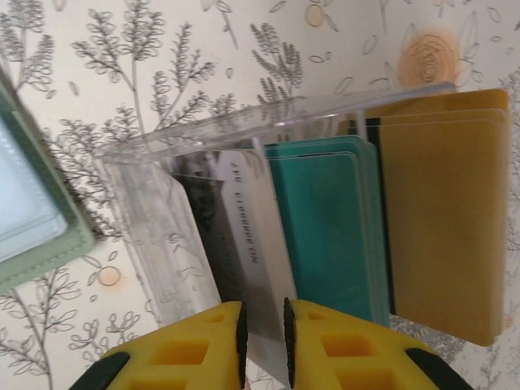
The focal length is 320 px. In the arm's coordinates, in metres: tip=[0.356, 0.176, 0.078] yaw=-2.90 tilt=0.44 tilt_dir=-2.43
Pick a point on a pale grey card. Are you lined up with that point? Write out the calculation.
Pale grey card: pixel (255, 243)
Going straight down, the gripper lands at: (249, 293)
Gap right in the image ≈ 0.002 m
Gap up in the image ≈ 0.019 m
Image right, in the arm's axes = (cos(yaw), sin(yaw)) = (cos(-2.90), sin(-2.90)) = (-0.971, -0.239)
Image up, in the arm's axes = (-sin(yaw), cos(yaw)) = (0.239, -0.971)
Move = gap right × image right + gap up × image up = 0.002 × (-0.971, -0.239) + 0.019 × (0.239, -0.971) = (0.003, -0.019) m
Goal = tip + move = (0.356, 0.176) + (0.003, -0.019) = (0.359, 0.157) m
Length of the move = √(0.003² + (-0.019)²) = 0.019 m
Lined up (within 0.02 m)? 0.019 < 0.02, so yes
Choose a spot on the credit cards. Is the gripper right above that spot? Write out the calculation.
Credit cards: pixel (325, 227)
Going straight down, the gripper lands at: (249, 293)
Gap right in the image ≈ 0.027 m
Gap up in the image ≈ 0.020 m
Image right, in the arm's axes = (cos(yaw), sin(yaw)) = (cos(-2.90), sin(-2.90)) = (-0.971, -0.239)
Image up, in the arm's axes = (-sin(yaw), cos(yaw)) = (0.239, -0.971)
Move = gap right × image right + gap up × image up = 0.027 × (-0.971, -0.239) + 0.020 × (0.239, -0.971) = (-0.021, -0.026) m
Goal = tip + move = (0.356, 0.176) + (-0.021, -0.026) = (0.335, 0.150) m
Length of the move = √((-0.021)² + (-0.026)²) = 0.033 m
Lined up (within 0.02 m)? 0.033 ≥ 0.02, so no
